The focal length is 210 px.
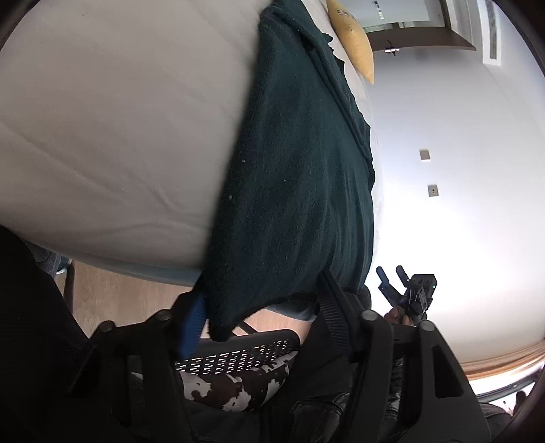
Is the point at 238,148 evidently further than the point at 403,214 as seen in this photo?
No

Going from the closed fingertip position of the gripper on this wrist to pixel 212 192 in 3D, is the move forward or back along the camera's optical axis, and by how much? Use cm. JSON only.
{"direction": "back", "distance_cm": 2.6}

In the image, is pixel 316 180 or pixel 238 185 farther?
pixel 316 180

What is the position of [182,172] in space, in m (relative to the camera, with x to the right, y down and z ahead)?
(-0.038, -0.023, 0.090)

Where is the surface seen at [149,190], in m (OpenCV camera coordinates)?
(-0.049, -0.013, 0.079)

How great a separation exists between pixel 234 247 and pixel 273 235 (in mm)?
36

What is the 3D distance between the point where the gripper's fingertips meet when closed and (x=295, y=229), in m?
0.045

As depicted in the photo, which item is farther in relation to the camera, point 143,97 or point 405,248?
point 405,248

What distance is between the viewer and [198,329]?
0.080 meters

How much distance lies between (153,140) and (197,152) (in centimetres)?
2.4

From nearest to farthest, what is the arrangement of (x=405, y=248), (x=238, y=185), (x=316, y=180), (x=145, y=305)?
(x=238, y=185)
(x=316, y=180)
(x=145, y=305)
(x=405, y=248)

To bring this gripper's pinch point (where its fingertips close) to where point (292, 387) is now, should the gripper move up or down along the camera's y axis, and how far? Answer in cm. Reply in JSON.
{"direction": "down", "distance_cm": 28.0}

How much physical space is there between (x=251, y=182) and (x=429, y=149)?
82.70 inches

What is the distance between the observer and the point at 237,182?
4.45 inches

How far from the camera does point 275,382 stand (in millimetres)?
296

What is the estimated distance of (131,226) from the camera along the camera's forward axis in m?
0.074

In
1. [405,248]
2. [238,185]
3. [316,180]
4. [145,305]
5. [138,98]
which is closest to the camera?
[138,98]

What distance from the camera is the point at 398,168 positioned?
159.3cm

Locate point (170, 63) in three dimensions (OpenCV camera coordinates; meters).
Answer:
(-0.047, -0.078, 0.075)

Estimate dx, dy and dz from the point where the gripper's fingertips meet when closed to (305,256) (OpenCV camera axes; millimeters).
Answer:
(32, -7, 36)

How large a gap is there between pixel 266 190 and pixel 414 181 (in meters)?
1.909

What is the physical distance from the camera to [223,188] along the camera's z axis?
0.364 ft

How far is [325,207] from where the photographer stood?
202 millimetres

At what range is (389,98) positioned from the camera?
1.708 meters

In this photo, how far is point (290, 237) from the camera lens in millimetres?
151

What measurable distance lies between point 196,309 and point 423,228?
1870 mm

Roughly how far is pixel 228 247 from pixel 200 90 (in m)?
0.084
